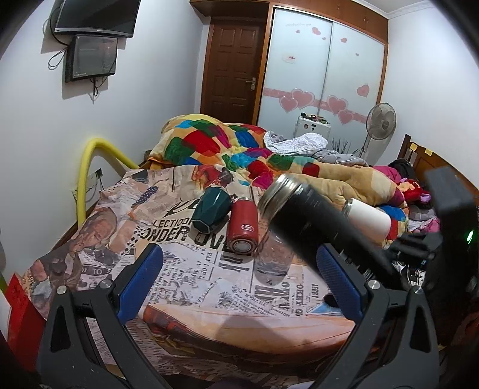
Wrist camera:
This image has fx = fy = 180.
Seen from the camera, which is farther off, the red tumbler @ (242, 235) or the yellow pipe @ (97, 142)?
The yellow pipe
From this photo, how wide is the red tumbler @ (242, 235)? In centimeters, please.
~6 centimeters
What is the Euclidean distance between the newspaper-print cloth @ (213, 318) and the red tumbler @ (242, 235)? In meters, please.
~0.15 meters
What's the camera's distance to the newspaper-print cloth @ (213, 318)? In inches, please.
~9 inches
